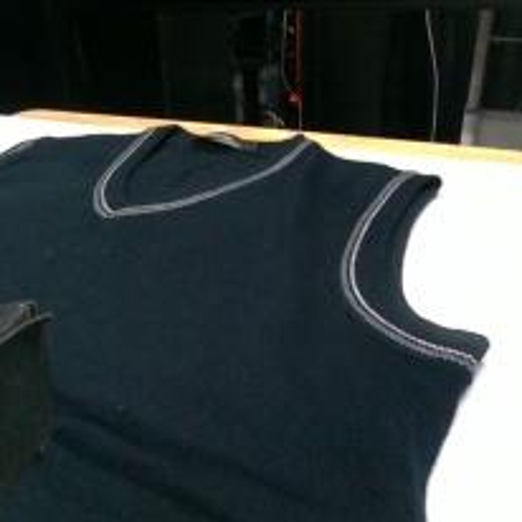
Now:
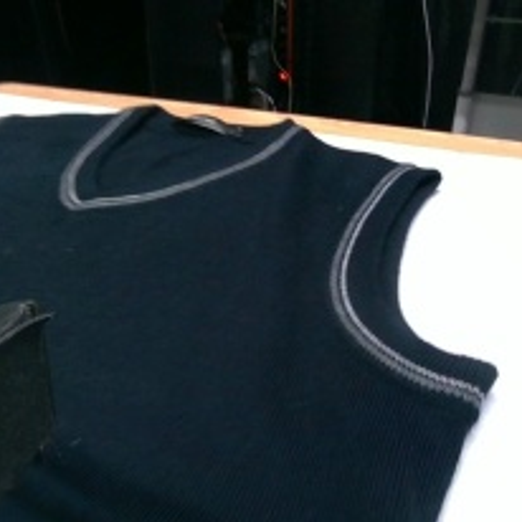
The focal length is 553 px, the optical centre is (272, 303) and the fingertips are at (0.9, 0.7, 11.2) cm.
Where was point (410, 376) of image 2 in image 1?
[412, 347]
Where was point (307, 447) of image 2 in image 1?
[322, 405]
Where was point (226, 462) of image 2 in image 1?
[252, 418]
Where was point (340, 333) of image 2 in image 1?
[350, 314]
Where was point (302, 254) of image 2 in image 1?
[315, 250]
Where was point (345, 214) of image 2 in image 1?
[353, 215]
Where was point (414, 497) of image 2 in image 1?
[415, 443]
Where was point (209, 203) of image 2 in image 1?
[228, 210]
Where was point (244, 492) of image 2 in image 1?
[268, 441]
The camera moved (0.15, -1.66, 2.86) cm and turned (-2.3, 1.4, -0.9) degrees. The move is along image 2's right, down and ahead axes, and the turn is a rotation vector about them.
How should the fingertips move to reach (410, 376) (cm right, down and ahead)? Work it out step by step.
Match in image 1: (412, 347)
Lens distortion: small
Corrected for the turn = (412, 347) rotated by (2.3, -1.4, 0.9) degrees = (397, 327)
Disparity in y = 327 − 376 = -49 px
Pixels from centre = 327 − 303 = 24 px
Depth = (focal length × move down − pixels from centre × move ahead) / disparity = (553 × (-1.66) − 24 × 2.86) / (-49) = (-917.98 − 68.64) / (-49) = -986.62 / (-49) = 20.1 cm
Right of the camera = (x − centre x) × depth / focal length = (410 − 272) × 20.1 / 553 = 5.0 cm
Down from the camera = (y − centre y) × depth / focal length = (376 − 303) × 20.1 / 553 = 2.7 cm
From the fingertips = (right, down, depth) − fingertips = (5.0, 2.7, 20.1) − (0.9, 0.7, 11.2) = (4.1, 2.0, 8.9) cm
If I closed now, would that point be between the fingertips? no
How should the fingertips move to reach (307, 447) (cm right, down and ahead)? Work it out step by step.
Match in image 1: (322, 405)
Lens distortion: small
Corrected for the turn = (322, 405) rotated by (2.3, -1.4, 0.9) degrees = (307, 383)
Disparity in y = 383 − 447 = -64 px
Pixels from centre = 383 − 303 = 80 px
Depth = (focal length × move down − pixels from centre × move ahead) / disparity = (553 × (-1.66) − 80 × 2.86) / (-64) = (-917.98 − 228.8) / (-64) = -1146.78 / (-64) = 17.9 cm
Right of the camera = (x − centre x) × depth / focal length = (307 − 272) × 17.9 / 553 = 1.1 cm
Down from the camera = (y − centre y) × depth / focal length = (447 − 303) × 17.9 / 553 = 4.7 cm
From the fingertips = (right, down, depth) − fingertips = (1.1, 4.7, 17.9) − (0.9, 0.7, 11.2) = (0.2, 4.0, 6.7) cm
If I closed now, would that point be between the fingertips? no
